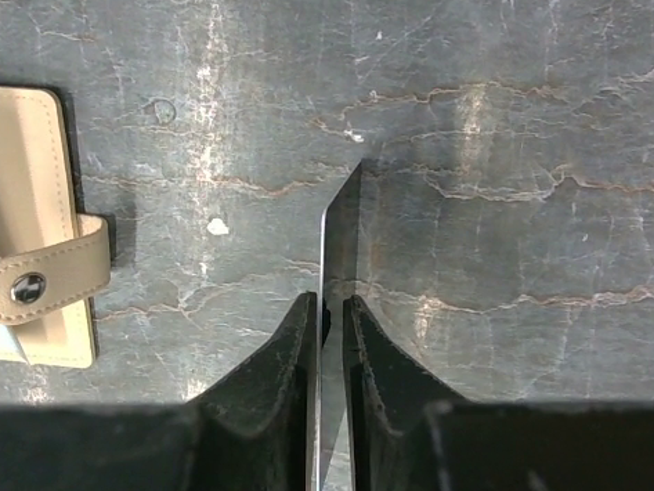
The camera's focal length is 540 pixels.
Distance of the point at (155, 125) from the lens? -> ~174mm
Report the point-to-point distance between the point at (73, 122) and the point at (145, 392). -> ~106mm
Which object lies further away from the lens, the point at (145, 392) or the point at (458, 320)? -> the point at (145, 392)
